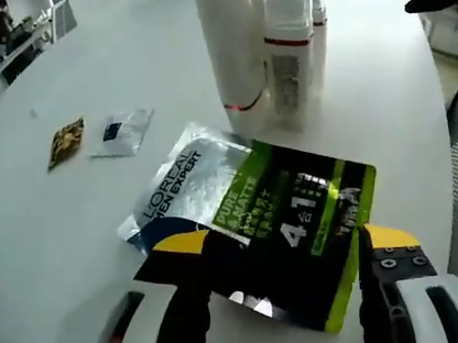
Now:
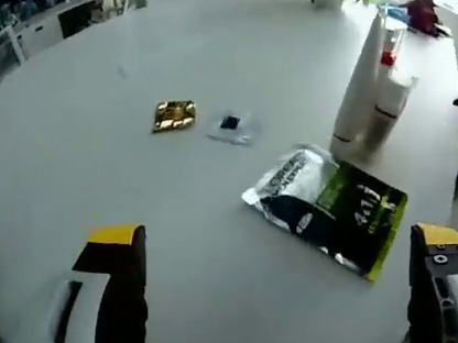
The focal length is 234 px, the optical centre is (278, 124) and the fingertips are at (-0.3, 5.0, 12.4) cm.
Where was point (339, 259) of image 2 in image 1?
[266, 310]
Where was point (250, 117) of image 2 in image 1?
[135, 116]
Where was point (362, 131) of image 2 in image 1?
[267, 85]
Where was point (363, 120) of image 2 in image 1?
[253, 67]
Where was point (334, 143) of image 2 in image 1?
[231, 117]
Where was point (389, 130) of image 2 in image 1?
[309, 69]
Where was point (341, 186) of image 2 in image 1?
[254, 182]
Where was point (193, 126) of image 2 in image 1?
[79, 150]
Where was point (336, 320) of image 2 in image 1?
out of view
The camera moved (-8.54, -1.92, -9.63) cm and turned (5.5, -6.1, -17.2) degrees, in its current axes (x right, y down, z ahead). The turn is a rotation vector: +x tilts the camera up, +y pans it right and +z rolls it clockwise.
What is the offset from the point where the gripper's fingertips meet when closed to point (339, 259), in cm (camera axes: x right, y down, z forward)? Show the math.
Match in image 1: (266, 310)
Lens distortion: too large to triangulate
Depth by eye ≈ 18.8 cm
Right of the camera ≈ 5.8 cm
Down from the camera ≈ 12.8 cm
From the fingertips = (right, down, depth) − fingertips = (5.8, 12.8, 18.8) − (-0.3, 5.0, 12.4) = (6.1, 7.8, 6.4) cm
Between the fingers? no
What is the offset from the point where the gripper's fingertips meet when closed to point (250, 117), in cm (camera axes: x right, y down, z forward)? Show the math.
Match in image 1: (135, 116)
Lens distortion: too large to triangulate
Depth by eye ≈ 33.3 cm
Right of the camera = (x − centre x) × depth / focal length = (250 − 278) × 33.3 / 234 = -4.0 cm
Down from the camera = (y − centre y) × depth / focal length = (117 − 124) × 33.3 / 234 = -1.0 cm
From the fingertips = (right, down, depth) − fingertips = (-4.0, -1.0, 33.3) − (-0.3, 5.0, 12.4) = (-3.7, -6.0, 20.9) cm
Between the fingers? no
